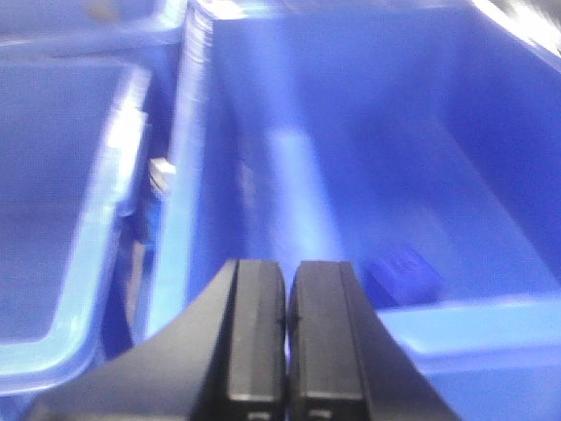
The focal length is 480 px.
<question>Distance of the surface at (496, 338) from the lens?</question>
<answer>222 millimeters</answer>
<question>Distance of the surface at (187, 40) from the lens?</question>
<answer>499 millimeters</answer>
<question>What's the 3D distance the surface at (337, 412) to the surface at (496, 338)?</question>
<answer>174 millimeters</answer>
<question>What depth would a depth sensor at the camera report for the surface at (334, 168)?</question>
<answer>592 millimeters</answer>
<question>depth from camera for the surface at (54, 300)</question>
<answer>454 millimeters</answer>
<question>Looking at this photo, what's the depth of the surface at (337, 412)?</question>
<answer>74 millimeters</answer>
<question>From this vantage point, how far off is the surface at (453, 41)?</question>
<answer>614 millimeters</answer>
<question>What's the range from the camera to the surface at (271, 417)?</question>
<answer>82 millimeters</answer>
